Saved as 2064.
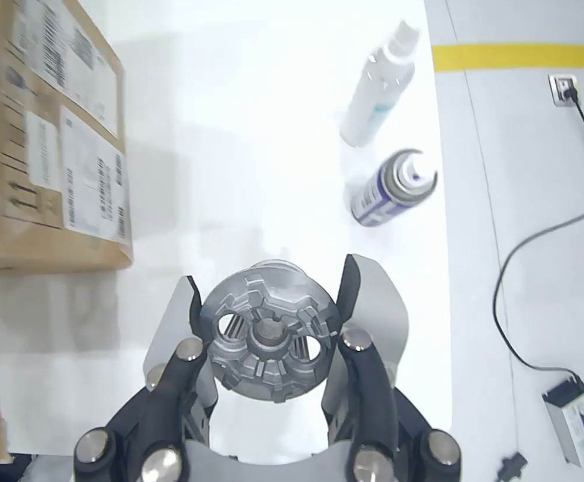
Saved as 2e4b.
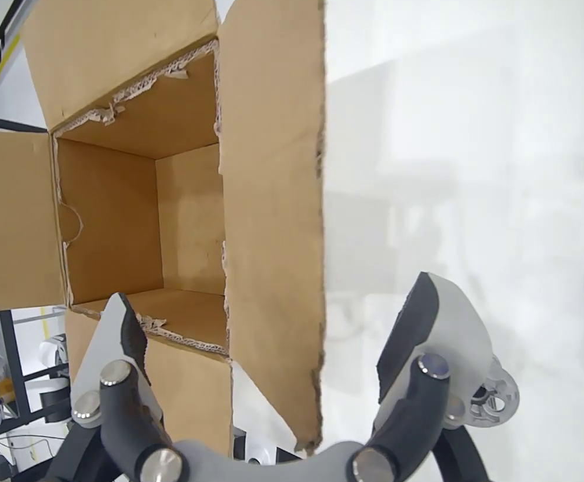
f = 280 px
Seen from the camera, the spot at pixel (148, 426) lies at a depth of 63 millimeters.
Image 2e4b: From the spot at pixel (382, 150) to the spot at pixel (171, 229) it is 351 millimeters.
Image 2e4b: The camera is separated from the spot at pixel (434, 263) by 279 millimeters.
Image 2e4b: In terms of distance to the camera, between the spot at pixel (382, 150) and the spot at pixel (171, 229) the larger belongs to the spot at pixel (171, 229).
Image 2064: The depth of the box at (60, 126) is 214 millimeters.
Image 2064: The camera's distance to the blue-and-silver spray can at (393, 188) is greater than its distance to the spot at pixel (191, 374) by 146 millimeters.
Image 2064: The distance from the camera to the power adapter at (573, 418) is 772 millimeters.
